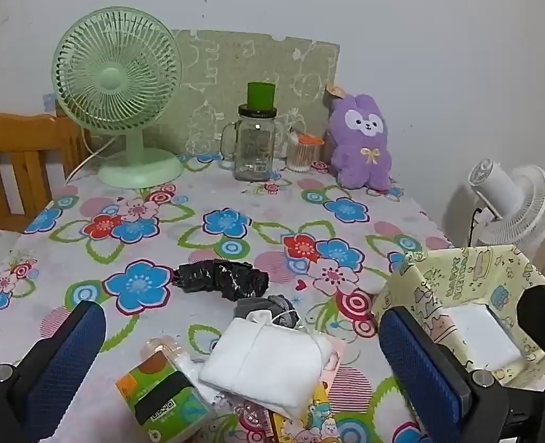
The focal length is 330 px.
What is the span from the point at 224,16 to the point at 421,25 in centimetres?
46.8

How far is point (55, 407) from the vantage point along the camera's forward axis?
0.059m

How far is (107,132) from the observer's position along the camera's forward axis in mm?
490

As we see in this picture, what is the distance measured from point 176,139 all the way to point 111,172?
0.630ft

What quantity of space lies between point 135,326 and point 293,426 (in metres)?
0.192

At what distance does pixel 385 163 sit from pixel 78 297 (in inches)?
23.83

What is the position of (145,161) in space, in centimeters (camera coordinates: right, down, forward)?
(-25.0, -11.9, 61.2)

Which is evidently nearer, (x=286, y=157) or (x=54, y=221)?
(x=54, y=221)

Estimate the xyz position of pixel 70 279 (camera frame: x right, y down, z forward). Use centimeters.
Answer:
(-24.5, 7.4, 34.3)

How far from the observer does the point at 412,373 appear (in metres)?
0.083

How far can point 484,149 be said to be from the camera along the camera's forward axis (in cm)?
82.9

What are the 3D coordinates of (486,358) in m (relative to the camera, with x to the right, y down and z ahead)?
(0.252, 0.159, 0.299)

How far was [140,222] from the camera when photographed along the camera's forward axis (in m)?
0.472

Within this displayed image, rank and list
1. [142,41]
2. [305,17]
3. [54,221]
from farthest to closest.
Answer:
[305,17] → [54,221] → [142,41]

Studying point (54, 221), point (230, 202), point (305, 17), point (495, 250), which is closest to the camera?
point (495, 250)

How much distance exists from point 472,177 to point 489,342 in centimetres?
58.0

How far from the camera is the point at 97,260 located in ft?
1.261

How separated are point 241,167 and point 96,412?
0.494 meters

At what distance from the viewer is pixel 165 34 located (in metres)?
0.417

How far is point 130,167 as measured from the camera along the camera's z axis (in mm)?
586

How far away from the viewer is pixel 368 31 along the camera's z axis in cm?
63.4

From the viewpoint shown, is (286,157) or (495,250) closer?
(495,250)
